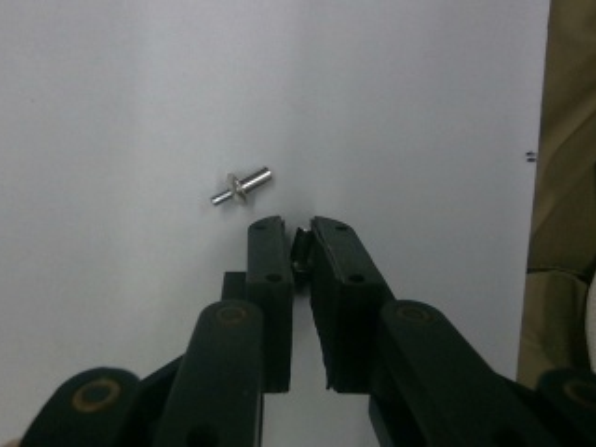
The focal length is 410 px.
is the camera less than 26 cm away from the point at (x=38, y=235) Yes.
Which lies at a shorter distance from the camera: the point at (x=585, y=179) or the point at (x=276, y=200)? The point at (x=276, y=200).
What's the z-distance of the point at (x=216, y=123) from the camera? 10.7 cm.
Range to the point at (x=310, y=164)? 11.1 cm.
